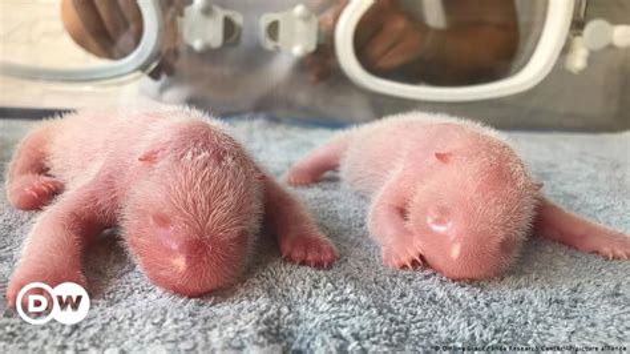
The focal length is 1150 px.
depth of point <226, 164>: 53.2cm.
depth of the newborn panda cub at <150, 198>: 52.1cm.
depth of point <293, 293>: 53.5cm.
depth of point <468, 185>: 56.3cm.
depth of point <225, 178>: 52.5cm.
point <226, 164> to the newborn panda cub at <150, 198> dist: 3.9cm.
